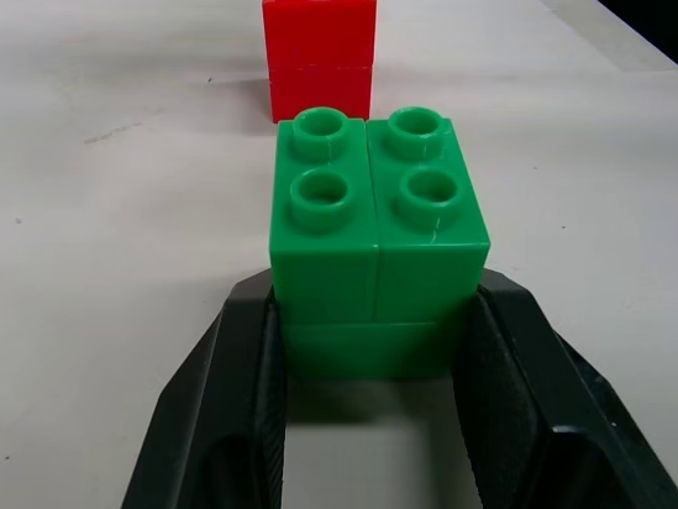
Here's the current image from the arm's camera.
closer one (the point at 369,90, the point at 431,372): The point at 431,372.
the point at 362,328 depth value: 8cm.
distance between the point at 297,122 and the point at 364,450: 6cm.
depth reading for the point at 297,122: 9cm.
